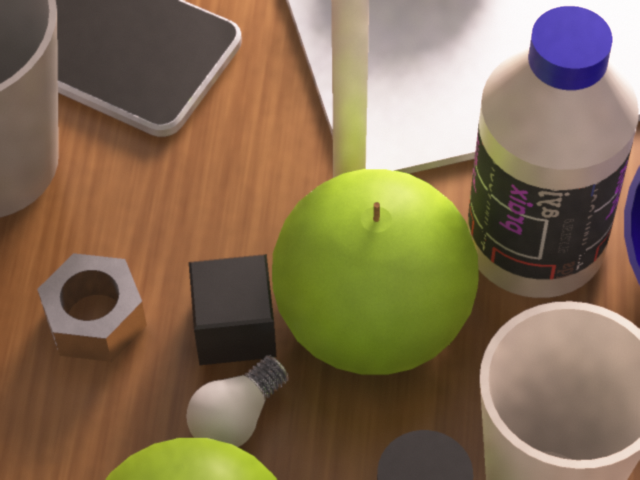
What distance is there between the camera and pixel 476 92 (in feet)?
2.505

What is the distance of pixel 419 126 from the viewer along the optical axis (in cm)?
75.4

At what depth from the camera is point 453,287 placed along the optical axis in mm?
645

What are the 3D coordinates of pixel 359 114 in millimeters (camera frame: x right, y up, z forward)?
(16, 52, 687)

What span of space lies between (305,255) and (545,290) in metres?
0.119

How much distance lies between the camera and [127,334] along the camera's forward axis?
27.32 inches

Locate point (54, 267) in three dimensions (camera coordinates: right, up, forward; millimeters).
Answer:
(-115, -12, 722)

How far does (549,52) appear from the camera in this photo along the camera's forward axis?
60.8 cm

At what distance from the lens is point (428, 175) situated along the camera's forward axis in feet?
2.446

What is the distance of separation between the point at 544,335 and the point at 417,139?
0.171m

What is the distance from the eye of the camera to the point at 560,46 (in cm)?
61.0

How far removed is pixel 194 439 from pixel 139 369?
9.1cm

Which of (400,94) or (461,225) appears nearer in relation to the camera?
(461,225)

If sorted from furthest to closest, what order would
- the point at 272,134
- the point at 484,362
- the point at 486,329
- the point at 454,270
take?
the point at 272,134, the point at 486,329, the point at 454,270, the point at 484,362

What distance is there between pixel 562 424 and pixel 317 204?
0.129 m

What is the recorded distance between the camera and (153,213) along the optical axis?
736 mm

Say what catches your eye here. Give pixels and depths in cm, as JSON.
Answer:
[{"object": "bulb", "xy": [234, 403], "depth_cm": 65.5}, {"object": "cube", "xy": [232, 309], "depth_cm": 67.2}]

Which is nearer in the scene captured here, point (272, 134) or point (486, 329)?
point (486, 329)
